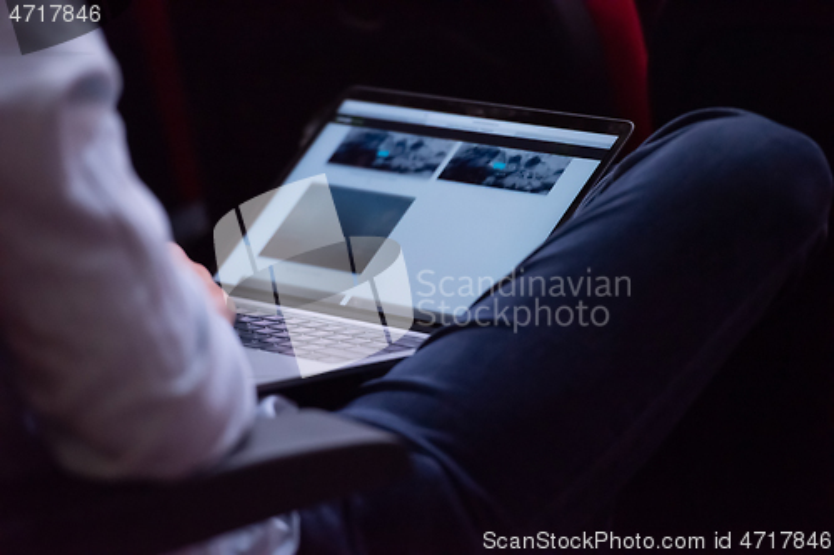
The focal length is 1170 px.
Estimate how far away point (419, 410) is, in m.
0.72
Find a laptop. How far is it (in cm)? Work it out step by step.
Location: (399, 227)
Endpoints: (236, 324), (622, 120)
Size in pixels = √((622 − 236)² + (324 − 120)²) = 437 px
True size ≈ 36.9 cm
Distance from the camera = focal length × true size / size in pixels = 1170 × 36.9 / 437 = 98.8 cm
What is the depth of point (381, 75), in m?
1.22
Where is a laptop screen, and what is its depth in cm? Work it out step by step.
Location: (436, 195)
Endpoints: (249, 232), (609, 159)
Size in pixels = √((609 − 249)² + (232 − 159)²) = 367 px
True size ≈ 31.1 cm
Distance from the camera = focal length × true size / size in pixels = 1170 × 31.1 / 367 = 99.1 cm
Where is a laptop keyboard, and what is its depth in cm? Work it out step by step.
Location: (316, 337)
Endpoints: (236, 329), (416, 347)
Size in pixels = √((416 − 236)² + (347 − 329)²) = 181 px
True size ≈ 14.6 cm
Distance from the camera = focal length × true size / size in pixels = 1170 × 14.6 / 181 = 94.4 cm
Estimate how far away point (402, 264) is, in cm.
96.9
